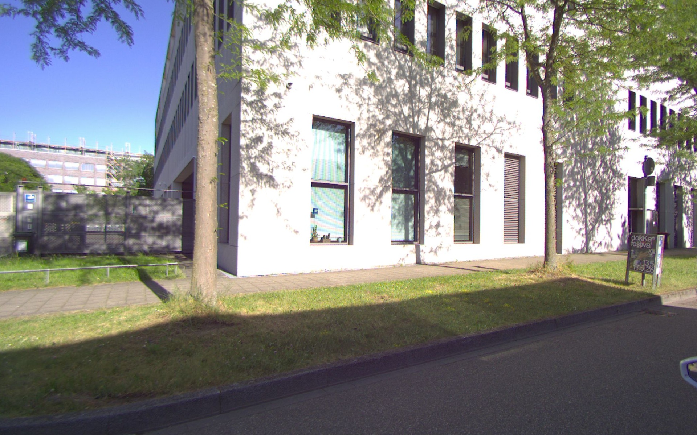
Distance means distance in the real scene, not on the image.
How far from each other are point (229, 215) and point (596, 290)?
913cm

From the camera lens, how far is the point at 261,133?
9.89m

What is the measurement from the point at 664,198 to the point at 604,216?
8523mm

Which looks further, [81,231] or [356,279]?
[81,231]

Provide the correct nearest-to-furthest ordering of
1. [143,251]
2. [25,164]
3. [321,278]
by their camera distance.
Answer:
[321,278], [143,251], [25,164]

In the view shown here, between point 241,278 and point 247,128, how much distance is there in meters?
4.01

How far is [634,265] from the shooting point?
27.9ft

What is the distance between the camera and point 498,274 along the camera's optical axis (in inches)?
357

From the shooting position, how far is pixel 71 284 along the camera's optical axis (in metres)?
7.32

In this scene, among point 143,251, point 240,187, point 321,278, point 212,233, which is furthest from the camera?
point 143,251

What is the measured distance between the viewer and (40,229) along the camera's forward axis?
12172 mm

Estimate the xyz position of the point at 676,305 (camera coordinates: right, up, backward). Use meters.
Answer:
(6.42, -1.62, -7.05)

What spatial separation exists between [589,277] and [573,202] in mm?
11293

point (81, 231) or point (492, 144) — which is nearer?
point (81, 231)

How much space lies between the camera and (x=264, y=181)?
32.5 ft

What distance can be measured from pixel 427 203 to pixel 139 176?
7346 centimetres

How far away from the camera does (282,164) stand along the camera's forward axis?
1018 cm

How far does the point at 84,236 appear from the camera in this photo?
12.8 m

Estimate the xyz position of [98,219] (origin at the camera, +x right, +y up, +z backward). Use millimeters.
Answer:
(-9168, 11, -12975)

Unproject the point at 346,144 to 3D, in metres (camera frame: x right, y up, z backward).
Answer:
(-0.16, 2.36, -11.63)

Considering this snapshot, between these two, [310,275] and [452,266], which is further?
[452,266]

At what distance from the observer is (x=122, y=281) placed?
24.9 feet

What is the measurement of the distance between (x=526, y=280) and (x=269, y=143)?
741 centimetres
